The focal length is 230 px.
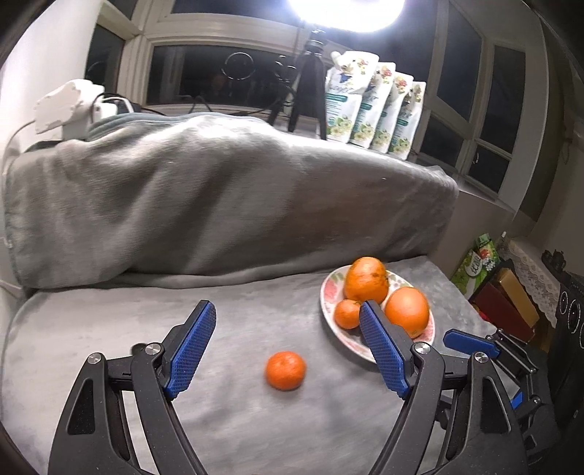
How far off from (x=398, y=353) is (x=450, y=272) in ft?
2.646

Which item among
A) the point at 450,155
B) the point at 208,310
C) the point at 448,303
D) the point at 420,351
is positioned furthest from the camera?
the point at 450,155

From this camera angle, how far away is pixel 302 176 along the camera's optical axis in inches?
9.96

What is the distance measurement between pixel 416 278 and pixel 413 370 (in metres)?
0.386

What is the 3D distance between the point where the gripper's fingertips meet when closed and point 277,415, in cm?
13.8

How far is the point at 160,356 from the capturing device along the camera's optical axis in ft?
0.230

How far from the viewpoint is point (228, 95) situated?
814 millimetres

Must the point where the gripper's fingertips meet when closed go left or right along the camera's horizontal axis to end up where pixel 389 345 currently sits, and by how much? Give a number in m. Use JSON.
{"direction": "right", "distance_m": 0.043}

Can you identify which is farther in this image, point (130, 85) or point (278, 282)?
point (130, 85)

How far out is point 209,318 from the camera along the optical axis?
0.368ft

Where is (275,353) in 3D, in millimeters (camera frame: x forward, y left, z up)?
(210, 12, -113)

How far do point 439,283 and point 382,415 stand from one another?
0.321m

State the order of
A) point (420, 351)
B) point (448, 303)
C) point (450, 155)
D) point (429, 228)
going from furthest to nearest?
point (450, 155) > point (429, 228) > point (448, 303) > point (420, 351)

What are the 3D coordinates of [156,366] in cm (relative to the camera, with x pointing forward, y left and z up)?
(6.7, 5.1, -4.8)

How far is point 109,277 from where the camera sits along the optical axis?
227 mm

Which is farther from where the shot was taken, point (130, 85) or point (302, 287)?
point (130, 85)

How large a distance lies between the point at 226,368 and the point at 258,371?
0.034 metres

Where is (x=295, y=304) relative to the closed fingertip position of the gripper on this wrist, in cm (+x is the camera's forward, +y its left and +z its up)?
(16.5, -1.0, -4.8)

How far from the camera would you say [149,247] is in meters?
0.233

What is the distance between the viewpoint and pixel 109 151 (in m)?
0.158

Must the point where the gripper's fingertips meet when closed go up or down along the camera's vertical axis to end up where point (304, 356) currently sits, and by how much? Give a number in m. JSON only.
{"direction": "down", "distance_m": 0.095}

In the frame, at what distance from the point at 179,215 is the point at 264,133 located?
132mm

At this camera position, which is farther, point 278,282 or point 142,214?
point 278,282

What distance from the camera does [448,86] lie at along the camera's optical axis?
980mm

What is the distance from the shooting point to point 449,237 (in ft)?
1.684

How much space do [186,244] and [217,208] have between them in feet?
0.213

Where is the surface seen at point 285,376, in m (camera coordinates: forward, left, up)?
(0.185, 0.002, -0.125)
